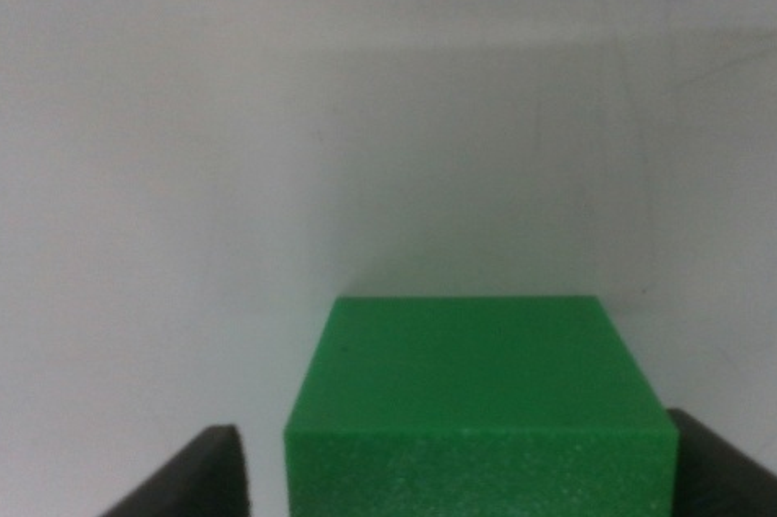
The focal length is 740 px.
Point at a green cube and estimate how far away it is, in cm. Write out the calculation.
Pixel: (482, 433)
Edges: (286, 439), (676, 439)
Size in pixels = 676 − 286 = 390 px
True size ≈ 5.0 cm
Distance = focal length × true size ÷ size in pixels = 740 × 5.0 ÷ 390 = 9.5 cm
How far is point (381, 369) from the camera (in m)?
0.112
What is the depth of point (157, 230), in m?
0.135
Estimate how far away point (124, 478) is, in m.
0.150
